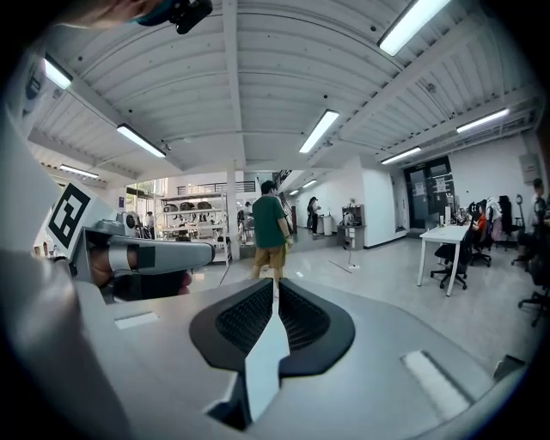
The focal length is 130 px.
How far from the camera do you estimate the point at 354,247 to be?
3279 millimetres

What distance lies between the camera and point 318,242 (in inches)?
156.62

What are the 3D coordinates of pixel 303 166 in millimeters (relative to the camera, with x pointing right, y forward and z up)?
(894, 3925, 1595)

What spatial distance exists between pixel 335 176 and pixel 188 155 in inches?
185.01

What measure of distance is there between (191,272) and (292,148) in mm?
3925

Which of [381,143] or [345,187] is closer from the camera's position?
[381,143]

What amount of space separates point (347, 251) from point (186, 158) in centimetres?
507.5

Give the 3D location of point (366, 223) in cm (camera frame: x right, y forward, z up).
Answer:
(257.1, 324.0, -18.6)

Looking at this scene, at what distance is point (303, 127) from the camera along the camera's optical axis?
2.25 metres

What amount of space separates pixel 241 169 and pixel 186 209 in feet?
6.39

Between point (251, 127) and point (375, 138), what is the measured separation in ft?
9.59

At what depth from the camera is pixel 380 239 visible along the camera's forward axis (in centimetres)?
326.2

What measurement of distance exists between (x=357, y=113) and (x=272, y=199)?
84.05 inches

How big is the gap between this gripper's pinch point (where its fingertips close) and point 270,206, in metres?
1.46

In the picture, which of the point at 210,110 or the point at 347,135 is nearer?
the point at 210,110

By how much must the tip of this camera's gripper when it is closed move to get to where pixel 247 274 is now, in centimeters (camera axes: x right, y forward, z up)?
(-57.7, 239.0, -113.8)

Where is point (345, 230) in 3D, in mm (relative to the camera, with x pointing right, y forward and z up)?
(2200, 3822, -453)

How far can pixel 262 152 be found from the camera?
126.70 inches

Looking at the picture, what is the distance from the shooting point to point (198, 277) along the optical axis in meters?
2.38

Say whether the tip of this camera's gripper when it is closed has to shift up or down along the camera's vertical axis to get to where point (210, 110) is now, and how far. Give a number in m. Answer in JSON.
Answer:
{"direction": "up", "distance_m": 1.707}

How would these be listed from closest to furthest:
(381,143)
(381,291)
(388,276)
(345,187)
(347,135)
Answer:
1. (381,291)
2. (388,276)
3. (347,135)
4. (381,143)
5. (345,187)

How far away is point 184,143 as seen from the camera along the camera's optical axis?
224.1 centimetres

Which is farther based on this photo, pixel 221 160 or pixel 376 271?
pixel 221 160

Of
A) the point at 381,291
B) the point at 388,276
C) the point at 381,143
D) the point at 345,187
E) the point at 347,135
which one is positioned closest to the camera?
the point at 381,291

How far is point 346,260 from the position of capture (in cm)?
268.8

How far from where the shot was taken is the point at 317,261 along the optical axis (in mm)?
2912

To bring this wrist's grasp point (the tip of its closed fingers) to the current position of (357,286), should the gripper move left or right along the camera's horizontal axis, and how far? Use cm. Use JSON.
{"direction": "right", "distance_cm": 125.7}
